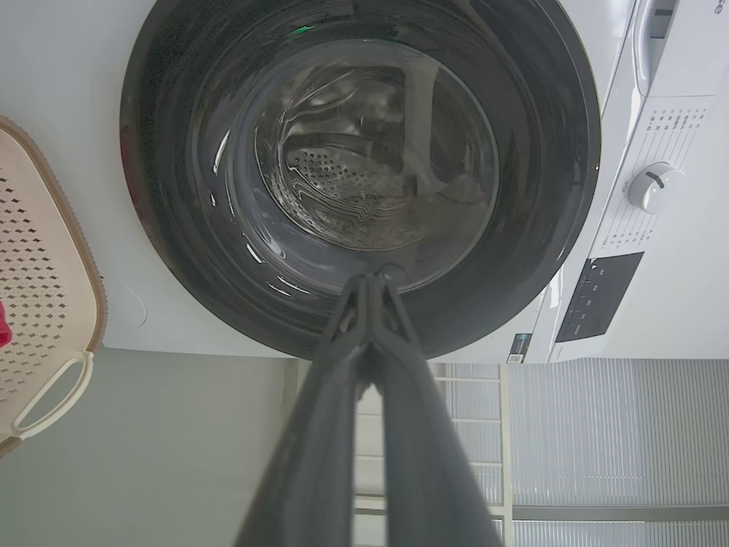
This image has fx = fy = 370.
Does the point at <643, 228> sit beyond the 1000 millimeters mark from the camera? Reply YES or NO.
NO
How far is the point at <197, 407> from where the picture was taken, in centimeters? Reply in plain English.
The point at <197, 407> sits 101.8 centimeters from the camera.
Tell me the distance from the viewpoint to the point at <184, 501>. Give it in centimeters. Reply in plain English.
In this image, the depth of the point at <184, 501> is roughly 95.6 centimeters.
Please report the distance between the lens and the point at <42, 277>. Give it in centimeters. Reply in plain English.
From the viewpoint of this photo, the point at <42, 277> is 46.5 centimeters away.
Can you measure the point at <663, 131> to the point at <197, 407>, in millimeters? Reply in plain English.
As the crow flies, the point at <663, 131> to the point at <197, 407> is 1124 millimeters.
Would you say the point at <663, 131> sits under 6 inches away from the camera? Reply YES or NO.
NO
